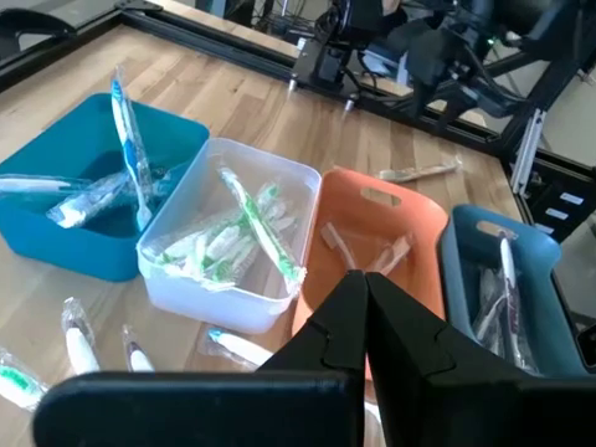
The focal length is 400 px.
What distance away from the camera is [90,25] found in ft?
2.098

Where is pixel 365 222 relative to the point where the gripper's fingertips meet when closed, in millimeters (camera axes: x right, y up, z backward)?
(61, 21, -354)

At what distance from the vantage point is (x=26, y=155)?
1.147ft

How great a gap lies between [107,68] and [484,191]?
0.602 meters

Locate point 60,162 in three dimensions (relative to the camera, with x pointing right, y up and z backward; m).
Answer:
(-0.225, 0.058, -0.397)

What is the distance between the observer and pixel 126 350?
1.028 feet

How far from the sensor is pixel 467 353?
0.062m

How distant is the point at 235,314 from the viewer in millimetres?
328

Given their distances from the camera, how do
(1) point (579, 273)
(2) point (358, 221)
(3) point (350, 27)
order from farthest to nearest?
(1) point (579, 273), (3) point (350, 27), (2) point (358, 221)

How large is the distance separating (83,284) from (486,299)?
396 mm

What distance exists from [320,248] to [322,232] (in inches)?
0.81

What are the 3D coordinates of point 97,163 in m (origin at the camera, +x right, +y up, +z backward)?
(-0.217, 0.065, -0.452)

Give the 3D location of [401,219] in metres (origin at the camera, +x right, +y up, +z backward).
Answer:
(0.118, 0.005, -0.450)

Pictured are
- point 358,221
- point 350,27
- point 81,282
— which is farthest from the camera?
point 350,27

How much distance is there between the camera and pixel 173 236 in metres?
0.335

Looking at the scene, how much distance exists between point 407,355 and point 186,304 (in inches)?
11.51

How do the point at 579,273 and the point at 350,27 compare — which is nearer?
the point at 350,27

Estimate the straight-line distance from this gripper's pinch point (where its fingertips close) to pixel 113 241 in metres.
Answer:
0.250

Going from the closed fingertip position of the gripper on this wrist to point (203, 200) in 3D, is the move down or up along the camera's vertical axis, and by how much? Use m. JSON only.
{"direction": "up", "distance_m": 0.043}

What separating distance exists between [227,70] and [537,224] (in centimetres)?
67.6

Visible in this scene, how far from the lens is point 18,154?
340mm

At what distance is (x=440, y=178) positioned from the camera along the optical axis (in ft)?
2.053

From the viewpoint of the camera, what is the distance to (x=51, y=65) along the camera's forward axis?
56.2cm

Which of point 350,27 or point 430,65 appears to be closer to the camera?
point 430,65

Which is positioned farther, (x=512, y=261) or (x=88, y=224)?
(x=512, y=261)

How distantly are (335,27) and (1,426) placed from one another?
0.627 metres

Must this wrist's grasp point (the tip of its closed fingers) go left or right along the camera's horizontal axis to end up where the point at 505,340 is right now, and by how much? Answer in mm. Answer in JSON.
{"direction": "right", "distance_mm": 193}
